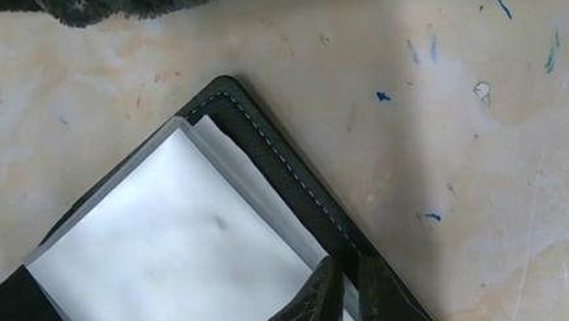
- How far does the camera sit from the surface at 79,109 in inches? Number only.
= 7.0
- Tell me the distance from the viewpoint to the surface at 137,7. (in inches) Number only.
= 4.6
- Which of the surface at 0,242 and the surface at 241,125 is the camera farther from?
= surface at 0,242
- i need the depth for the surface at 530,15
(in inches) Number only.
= 5.4
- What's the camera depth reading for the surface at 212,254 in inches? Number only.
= 6.0
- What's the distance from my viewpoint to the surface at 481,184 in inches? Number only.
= 5.6
